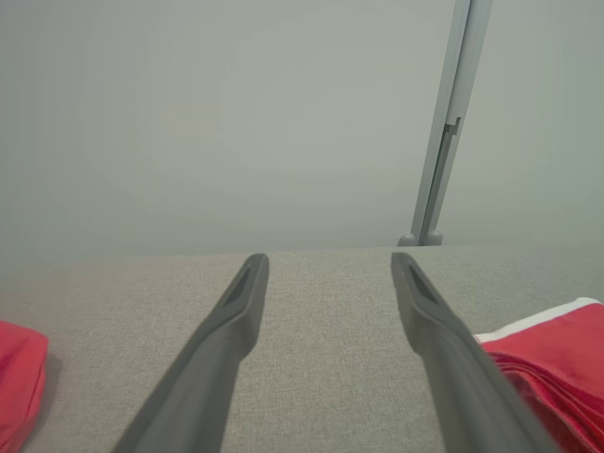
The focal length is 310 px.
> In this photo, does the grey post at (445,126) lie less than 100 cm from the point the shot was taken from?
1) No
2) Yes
2) Yes
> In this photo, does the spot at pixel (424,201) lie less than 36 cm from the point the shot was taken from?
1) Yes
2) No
2) No
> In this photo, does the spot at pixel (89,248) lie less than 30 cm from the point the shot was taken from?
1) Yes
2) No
2) No
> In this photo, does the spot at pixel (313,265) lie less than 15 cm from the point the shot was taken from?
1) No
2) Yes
1) No
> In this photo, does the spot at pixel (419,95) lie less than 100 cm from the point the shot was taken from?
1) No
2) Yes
2) Yes
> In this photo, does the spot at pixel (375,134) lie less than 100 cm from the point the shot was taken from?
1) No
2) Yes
2) Yes
